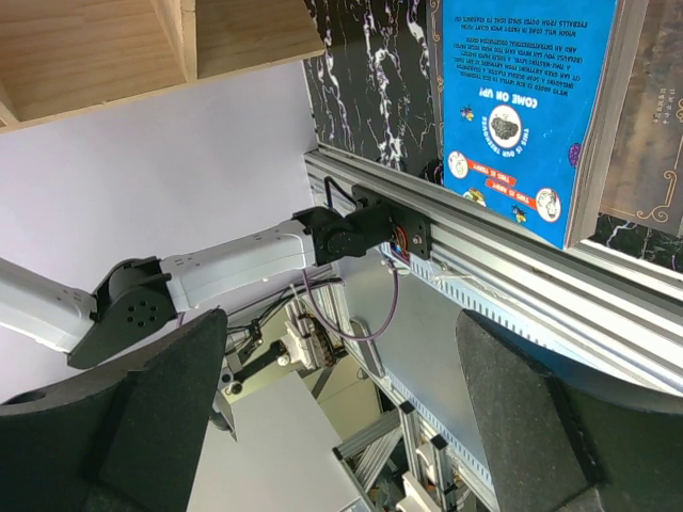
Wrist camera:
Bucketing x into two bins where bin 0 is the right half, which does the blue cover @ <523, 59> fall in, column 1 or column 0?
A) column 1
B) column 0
B
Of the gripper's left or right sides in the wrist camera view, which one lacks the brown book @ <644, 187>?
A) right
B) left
B
